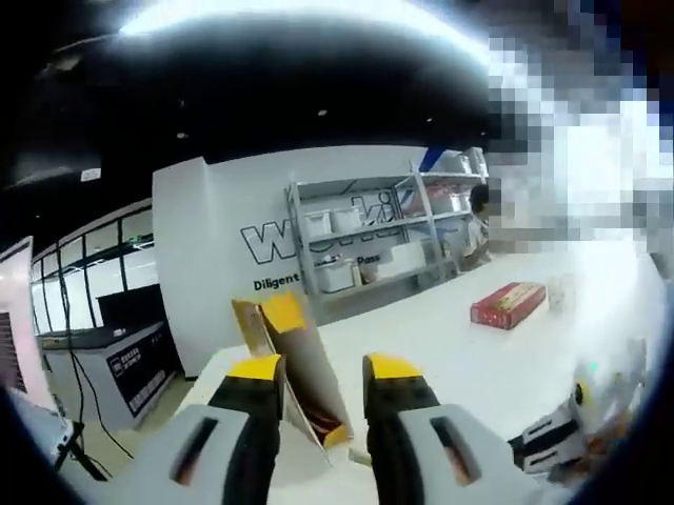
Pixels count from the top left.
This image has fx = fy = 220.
Operator: Is it pixel [481, 220] or pixel [145, 229] that's closer to the camera? Tell me briefly.
Robot: Pixel [481, 220] and pixel [145, 229] differ in depth, and the closer of them is pixel [481, 220].
Operator: distance from camera to pixel [478, 306]? Tell me briefly.
Robot: The camera sees pixel [478, 306] at a depth of 0.53 meters.
Operator: what depth is pixel [288, 187] at
Tell me briefly.
Robot: Pixel [288, 187] lies at roughly 2.58 meters from the camera.
Operator: Tell me the distance from the viewpoint to pixel [191, 271]. Tell me briefly.
Robot: Pixel [191, 271] has a depth from the camera of 2.17 meters.
